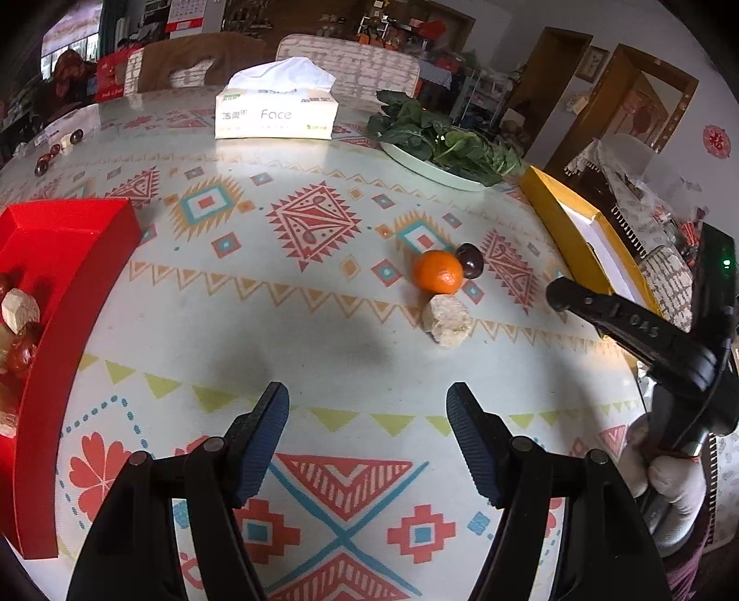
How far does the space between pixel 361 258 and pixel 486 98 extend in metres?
4.00

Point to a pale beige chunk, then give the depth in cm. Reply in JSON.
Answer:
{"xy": [446, 319], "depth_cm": 16.5}

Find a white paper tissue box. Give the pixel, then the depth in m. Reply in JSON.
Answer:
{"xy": [276, 117], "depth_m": 0.248}

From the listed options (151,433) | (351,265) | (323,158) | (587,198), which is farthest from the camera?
(587,198)

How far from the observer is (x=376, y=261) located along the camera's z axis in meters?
0.20

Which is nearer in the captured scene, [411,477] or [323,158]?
[411,477]

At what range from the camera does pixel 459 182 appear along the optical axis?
0.29 m

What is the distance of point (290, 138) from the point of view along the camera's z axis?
282mm

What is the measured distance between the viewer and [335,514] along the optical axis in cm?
10.6

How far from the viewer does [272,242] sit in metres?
0.18

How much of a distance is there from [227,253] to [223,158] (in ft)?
0.47

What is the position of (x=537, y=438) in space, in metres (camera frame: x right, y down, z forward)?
(0.115, 0.086, 0.154)

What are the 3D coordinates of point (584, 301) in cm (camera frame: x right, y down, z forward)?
(15.1, -0.7, 15.6)

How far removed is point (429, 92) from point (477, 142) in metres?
3.31

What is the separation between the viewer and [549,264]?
0.28m

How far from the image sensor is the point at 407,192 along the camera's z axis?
0.886 ft

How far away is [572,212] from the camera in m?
0.43

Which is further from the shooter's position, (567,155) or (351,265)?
(567,155)

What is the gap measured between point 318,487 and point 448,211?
0.27 meters

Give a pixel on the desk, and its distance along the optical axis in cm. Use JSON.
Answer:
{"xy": [323, 333], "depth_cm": 15.8}
